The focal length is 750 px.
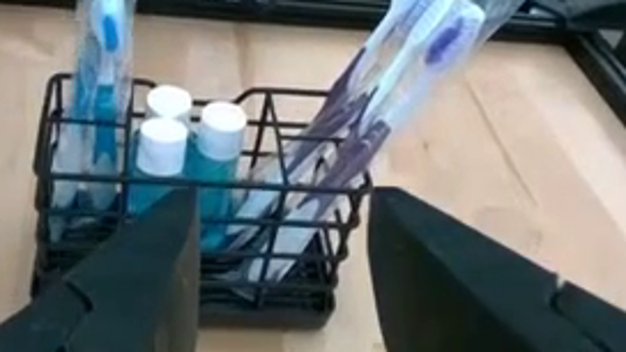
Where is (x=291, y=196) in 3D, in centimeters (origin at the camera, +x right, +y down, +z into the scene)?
(-1.2, 0.9, 35.7)

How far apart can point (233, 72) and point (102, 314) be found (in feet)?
1.639

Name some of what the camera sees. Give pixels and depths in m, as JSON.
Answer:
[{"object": "upright wrapped blue-white toothbrush", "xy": [104, 17], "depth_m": 0.283}]

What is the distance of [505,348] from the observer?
7.1cm

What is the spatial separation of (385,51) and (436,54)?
0.038 m

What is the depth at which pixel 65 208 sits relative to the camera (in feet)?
1.107

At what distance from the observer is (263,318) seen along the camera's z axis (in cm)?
38.9

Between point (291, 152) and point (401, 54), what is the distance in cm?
7.9

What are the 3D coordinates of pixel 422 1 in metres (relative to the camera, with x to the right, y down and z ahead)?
(0.047, -0.078, 0.330)

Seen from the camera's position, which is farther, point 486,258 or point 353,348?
point 353,348

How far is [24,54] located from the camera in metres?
0.517

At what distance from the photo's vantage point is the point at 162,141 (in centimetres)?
33.6

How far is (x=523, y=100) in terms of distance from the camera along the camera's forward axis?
610mm

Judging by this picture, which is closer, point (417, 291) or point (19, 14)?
point (417, 291)

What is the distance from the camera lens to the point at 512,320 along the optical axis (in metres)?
0.071

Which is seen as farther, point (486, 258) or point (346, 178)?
point (346, 178)

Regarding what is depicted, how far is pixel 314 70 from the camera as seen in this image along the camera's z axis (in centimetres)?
58.1
